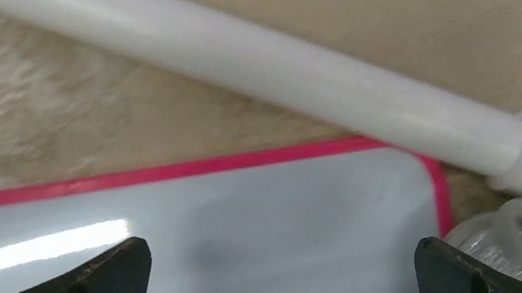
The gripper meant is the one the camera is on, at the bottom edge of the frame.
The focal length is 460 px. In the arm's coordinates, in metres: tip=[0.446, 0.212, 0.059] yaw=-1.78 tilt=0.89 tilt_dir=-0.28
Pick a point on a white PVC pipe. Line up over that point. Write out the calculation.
White PVC pipe: pixel (254, 49)
Going straight down, the gripper lands at: (274, 270)
Error right in the picture ≈ -0.009 m
Error up in the picture ≈ 0.079 m
Picture right, in the arm's axes = (cos(yaw), sin(yaw)) = (cos(-1.78), sin(-1.78)) = (-0.208, -0.978)
Picture up, in the arm's axes = (-sin(yaw), cos(yaw)) = (0.978, -0.208)
Move = error right × picture right + error up × picture up = -0.009 × (-0.208, -0.978) + 0.079 × (0.978, -0.208) = (0.079, -0.008) m
Target = tip + move = (0.446, 0.212) + (0.079, -0.008) = (0.525, 0.204) m
Distance to move = √(0.079² + (-0.008)²) = 0.079 m
Lined up already (within 0.02 m)? 0.079 ≥ 0.02, so no
